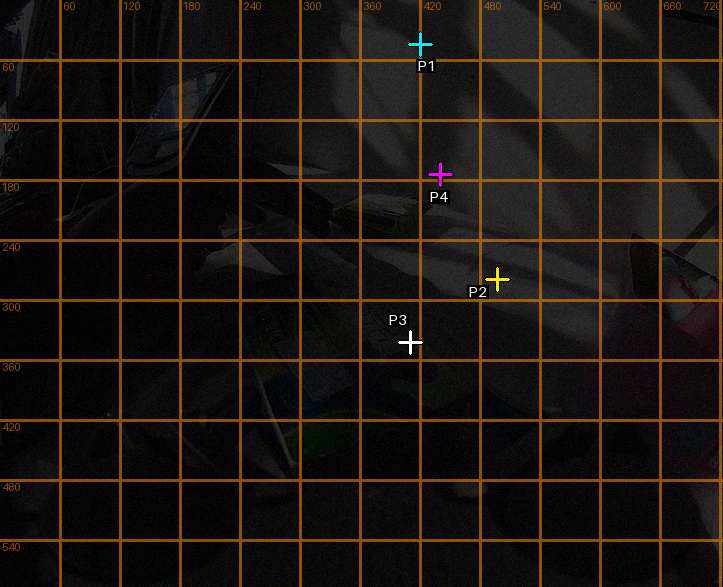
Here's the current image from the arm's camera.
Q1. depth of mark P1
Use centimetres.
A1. Somewhere near 41 cm.

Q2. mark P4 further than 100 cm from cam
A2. No.

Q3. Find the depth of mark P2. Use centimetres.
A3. Close to 29 cm.

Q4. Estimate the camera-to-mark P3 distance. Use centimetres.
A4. Around 14 cm.

